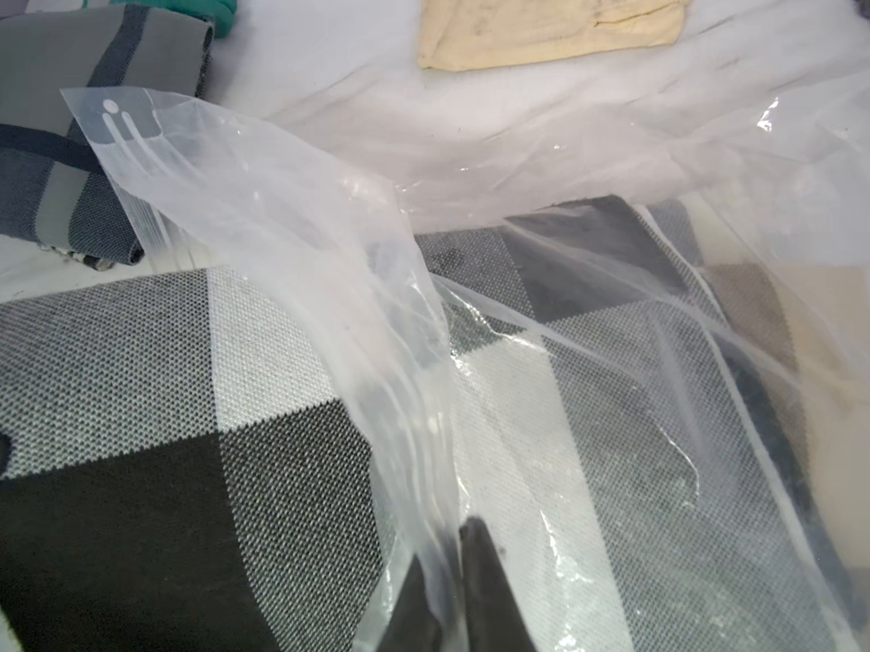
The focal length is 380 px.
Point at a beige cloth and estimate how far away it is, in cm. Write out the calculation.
Location: (474, 33)
Endpoints: (421, 35), (678, 35)
Apparent size = 678 - 421 = 257 px
Actual size ≈ 22.5 cm
Depth = focal length · actual size / apparent size = 380 · 22.5 / 257 = 33.3 cm
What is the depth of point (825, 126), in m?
0.284
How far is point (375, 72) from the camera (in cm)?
36.6
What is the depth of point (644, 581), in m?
0.148
